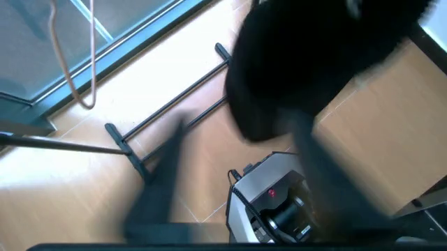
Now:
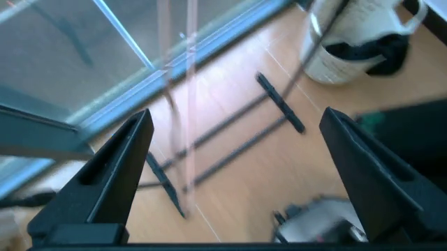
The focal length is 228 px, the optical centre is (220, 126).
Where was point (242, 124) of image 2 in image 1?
[203, 93]
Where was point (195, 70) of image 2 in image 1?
[155, 42]
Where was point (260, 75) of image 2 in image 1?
[219, 46]
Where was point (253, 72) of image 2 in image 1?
[212, 43]
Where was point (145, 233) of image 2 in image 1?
[109, 201]
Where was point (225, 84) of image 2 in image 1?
[184, 55]
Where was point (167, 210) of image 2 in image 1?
[132, 179]
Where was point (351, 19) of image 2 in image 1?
out of view
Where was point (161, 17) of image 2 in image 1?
out of view
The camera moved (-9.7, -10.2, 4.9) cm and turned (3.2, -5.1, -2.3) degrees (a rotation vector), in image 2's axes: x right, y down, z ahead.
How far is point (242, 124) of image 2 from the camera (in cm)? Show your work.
Match in image 1: (203, 93)
Lens distortion: small
Without the rotation = (203, 93) rotated by (-3.2, 5.1, 2.3) degrees = (224, 106)
Shift in x = 224 - 242 = -18 px
Pixels from centre = 224 - 220 = 4 px
Depth = (focal length * move right - pixels from centre * move ahead) / shift = (228 * (-9.7) - 4 * 4.9) / (-18) = (-2211.6 - 19.6) / (-18) = -2231.2 / (-18) = 124.0 cm
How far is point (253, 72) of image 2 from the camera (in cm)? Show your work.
Match in image 1: (212, 43)
Lens distortion: small
Without the rotation = (212, 43) rotated by (-3.2, 5.1, 2.3) degrees = (235, 57)
Shift in x = 235 - 253 = -18 px
Pixels from centre = 235 - 220 = 15 px
Depth = (focal length * move right - pixels from centre * move ahead) / shift = (228 * (-9.7) - 15 * 4.9) / (-18) = (-2211.6 - 73.5) / (-18) = -2285.1 / (-18) = 126.9 cm
